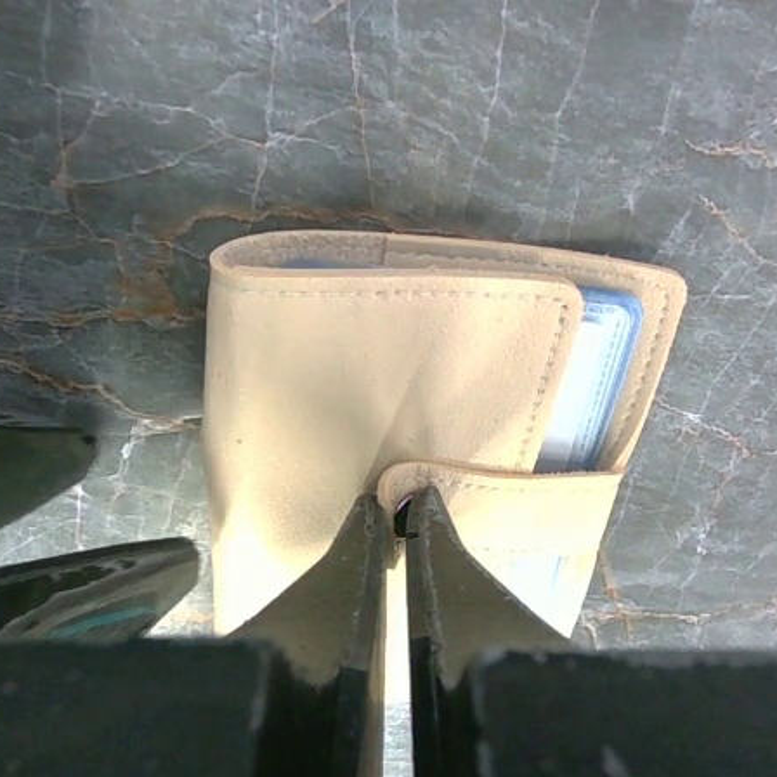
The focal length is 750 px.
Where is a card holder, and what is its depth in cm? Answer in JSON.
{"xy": [387, 365], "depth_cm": 13.2}
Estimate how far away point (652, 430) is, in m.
0.172
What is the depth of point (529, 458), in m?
0.145
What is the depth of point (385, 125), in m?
0.127
